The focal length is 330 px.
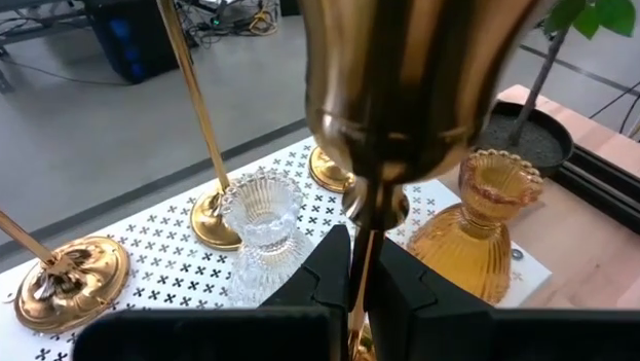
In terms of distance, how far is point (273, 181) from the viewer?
0.168m

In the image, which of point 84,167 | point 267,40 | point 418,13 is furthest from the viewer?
point 267,40

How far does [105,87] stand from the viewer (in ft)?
7.402

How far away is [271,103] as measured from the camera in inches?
83.17

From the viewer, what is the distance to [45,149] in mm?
1845

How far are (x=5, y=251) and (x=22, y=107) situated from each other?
3.812 feet

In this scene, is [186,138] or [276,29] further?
[276,29]

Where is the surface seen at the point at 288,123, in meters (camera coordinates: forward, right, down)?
(1.971, -0.188, -0.333)

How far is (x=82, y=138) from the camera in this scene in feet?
6.275

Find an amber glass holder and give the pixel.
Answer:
(486,230)

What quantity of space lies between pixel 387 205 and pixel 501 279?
0.562 ft

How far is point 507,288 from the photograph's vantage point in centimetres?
21.7

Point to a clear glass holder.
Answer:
[262,225]

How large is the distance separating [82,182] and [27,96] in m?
1.041

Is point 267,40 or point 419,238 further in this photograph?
point 267,40

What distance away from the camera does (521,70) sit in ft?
7.759

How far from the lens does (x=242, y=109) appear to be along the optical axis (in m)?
2.076

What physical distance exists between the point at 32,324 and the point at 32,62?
10.290 feet

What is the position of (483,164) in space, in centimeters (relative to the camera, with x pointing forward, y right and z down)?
(17.5, 8.7, -0.9)
